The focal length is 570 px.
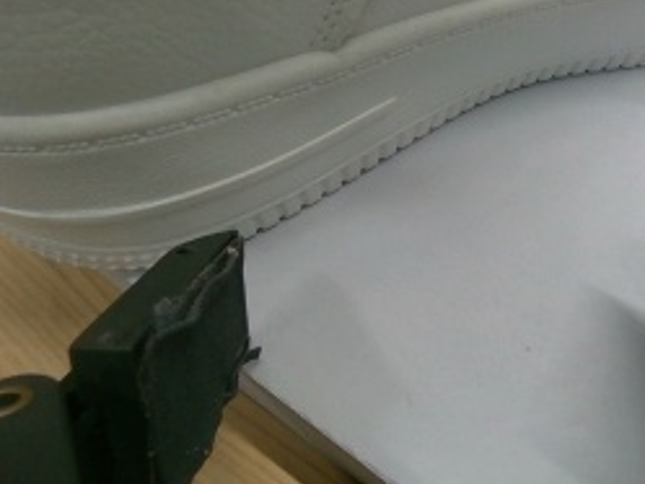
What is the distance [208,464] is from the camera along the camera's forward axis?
11.6 cm

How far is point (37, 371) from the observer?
0.439 ft

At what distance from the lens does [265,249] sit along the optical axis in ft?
0.40

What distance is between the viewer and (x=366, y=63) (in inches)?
4.15

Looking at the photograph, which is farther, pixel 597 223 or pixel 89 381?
pixel 597 223

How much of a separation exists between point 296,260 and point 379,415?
0.123 feet

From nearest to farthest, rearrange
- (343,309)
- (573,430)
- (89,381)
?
(89,381), (573,430), (343,309)

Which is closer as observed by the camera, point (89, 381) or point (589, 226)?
point (89, 381)

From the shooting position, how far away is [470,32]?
11.3 centimetres

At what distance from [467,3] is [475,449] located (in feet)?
0.28

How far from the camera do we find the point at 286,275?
118 millimetres

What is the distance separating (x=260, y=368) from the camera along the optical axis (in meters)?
0.11

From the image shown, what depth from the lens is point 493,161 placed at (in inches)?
5.13

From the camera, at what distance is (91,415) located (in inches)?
2.58

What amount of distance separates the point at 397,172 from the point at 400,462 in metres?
0.07

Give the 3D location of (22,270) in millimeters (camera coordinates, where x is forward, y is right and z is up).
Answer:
(152, -74, -7)

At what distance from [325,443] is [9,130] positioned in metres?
0.07

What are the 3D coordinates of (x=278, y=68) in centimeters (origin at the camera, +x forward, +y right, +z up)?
(9.7, -0.7, 3.0)

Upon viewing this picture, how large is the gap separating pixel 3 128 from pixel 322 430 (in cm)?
6.9

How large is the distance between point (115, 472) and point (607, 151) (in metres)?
0.12

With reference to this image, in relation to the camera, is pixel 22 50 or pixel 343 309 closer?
pixel 22 50

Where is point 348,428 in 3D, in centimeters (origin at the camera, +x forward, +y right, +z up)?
(9.8, 0.5, -3.2)

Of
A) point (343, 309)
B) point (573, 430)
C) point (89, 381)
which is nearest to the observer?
point (89, 381)
